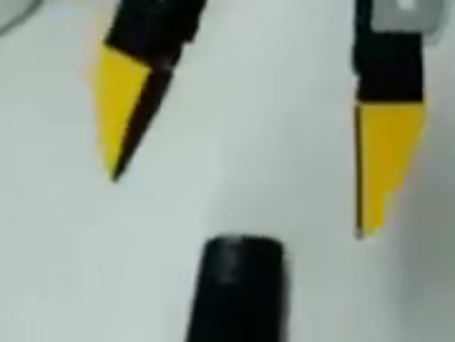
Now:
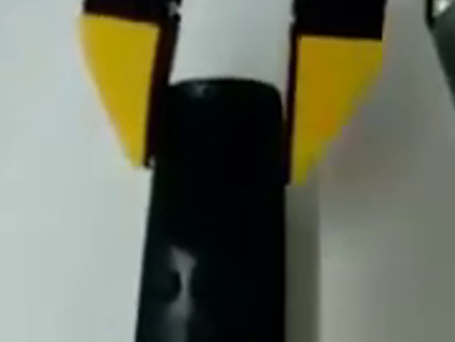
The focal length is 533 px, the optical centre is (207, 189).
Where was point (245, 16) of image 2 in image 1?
out of view
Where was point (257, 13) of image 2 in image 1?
out of view
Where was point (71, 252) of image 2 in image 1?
out of view
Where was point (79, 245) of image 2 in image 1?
out of view
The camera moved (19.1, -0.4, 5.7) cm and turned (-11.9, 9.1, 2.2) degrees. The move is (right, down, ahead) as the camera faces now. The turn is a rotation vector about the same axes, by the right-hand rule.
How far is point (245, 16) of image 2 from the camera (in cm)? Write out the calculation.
In image 1: out of view, so can't triangulate
Estimated depth: about 24.3 cm
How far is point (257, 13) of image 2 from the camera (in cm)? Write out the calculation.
In image 1: out of view, so can't triangulate
Estimated depth: about 24.4 cm
